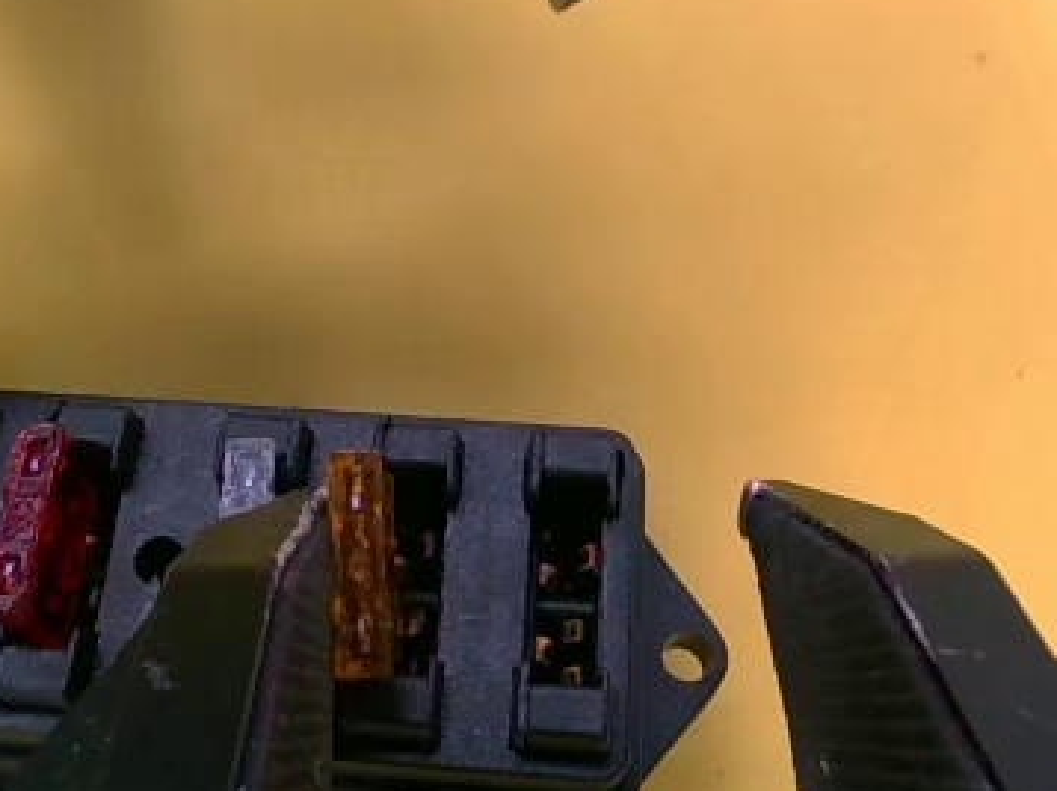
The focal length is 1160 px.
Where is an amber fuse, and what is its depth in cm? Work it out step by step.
Location: (362, 564)
Edge pixels: (359, 451), (367, 679)
Size in the image = √((367 − 359)² + (679 − 451)²) = 228 px
Physical size ≈ 2.1 cm
Distance from the camera = focal length × physical size ÷ size in the image = 1160 × 2.1 ÷ 228 = 10.7 cm
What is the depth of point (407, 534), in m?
0.118
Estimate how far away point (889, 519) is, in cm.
8.5
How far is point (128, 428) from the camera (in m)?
0.119
